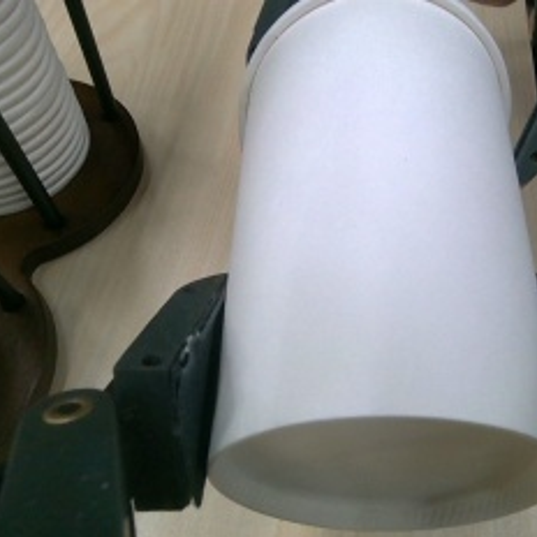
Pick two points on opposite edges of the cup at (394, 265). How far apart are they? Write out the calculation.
Physical size ≈ 4.7 cm
Edge pixels: (230, 265), (533, 265)
Apparent size = 533 − 230 = 303 px
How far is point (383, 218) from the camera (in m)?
0.069
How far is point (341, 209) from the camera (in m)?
0.070
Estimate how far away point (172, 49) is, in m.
0.286
